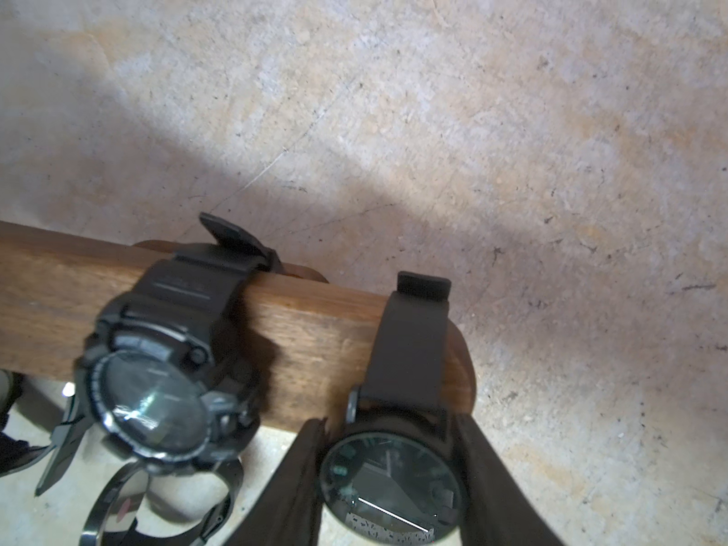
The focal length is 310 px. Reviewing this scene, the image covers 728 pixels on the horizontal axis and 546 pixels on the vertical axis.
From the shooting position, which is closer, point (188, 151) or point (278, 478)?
point (278, 478)

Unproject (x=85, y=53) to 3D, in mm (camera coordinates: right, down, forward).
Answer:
(-177, -131, 207)

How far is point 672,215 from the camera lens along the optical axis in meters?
0.164

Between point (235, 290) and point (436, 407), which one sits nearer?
point (436, 407)

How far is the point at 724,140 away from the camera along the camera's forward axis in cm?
16.0

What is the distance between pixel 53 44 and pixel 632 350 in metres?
0.399

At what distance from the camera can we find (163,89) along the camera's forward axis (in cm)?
20.1

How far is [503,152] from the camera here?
17.5 cm

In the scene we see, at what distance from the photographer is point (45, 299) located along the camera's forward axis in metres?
0.112

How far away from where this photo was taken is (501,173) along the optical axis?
0.176m

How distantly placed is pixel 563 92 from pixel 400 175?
106 mm

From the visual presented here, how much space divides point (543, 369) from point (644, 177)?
0.393 ft

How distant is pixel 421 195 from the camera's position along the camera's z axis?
18.1 cm

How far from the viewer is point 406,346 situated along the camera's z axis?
0.088 meters

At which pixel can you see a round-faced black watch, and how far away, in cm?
(393, 477), 7.8 cm

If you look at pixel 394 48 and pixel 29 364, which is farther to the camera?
pixel 394 48

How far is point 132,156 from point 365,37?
16.2 cm

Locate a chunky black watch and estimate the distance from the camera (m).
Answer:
(154, 406), 0.095 m

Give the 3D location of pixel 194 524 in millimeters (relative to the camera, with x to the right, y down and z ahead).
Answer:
(-104, 145, 200)
